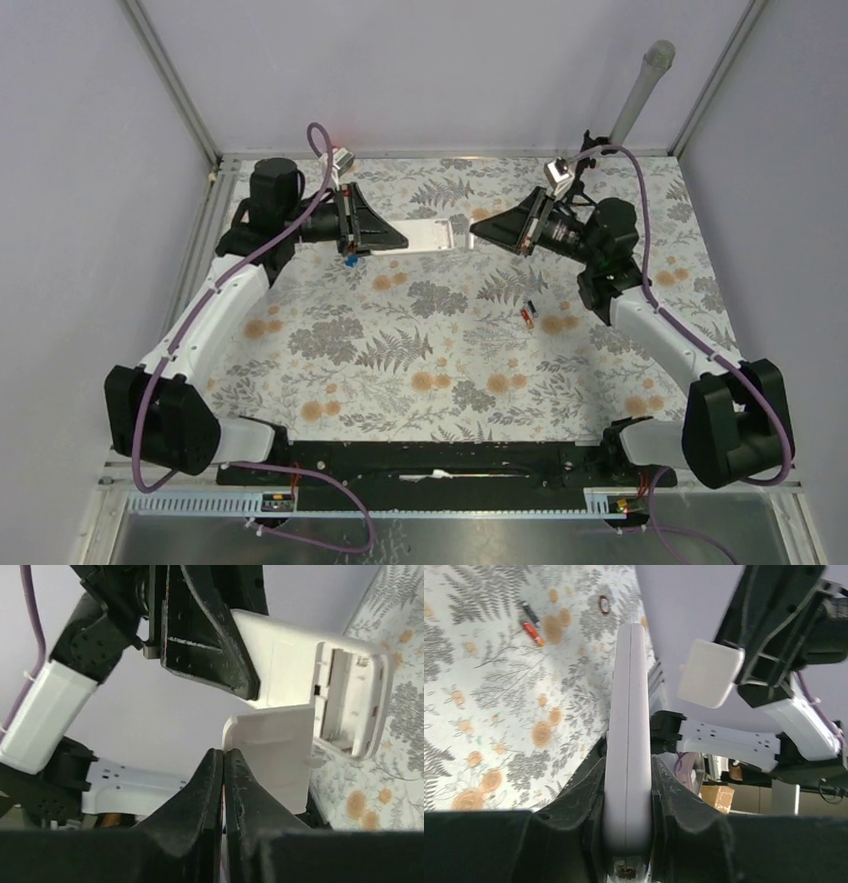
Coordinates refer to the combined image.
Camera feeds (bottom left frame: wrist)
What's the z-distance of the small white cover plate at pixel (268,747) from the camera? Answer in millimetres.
About 148 millimetres from the camera.
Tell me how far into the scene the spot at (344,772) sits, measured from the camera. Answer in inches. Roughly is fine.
The camera is 23 inches from the spot at (344,772).
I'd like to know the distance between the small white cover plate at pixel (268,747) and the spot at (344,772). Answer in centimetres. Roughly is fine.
Just about 48 centimetres.
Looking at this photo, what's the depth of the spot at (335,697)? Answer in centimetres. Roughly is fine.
Depth: 19 centimetres.
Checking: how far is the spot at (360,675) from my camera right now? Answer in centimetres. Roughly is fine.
I'd say 18 centimetres.
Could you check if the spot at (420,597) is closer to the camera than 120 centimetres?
yes
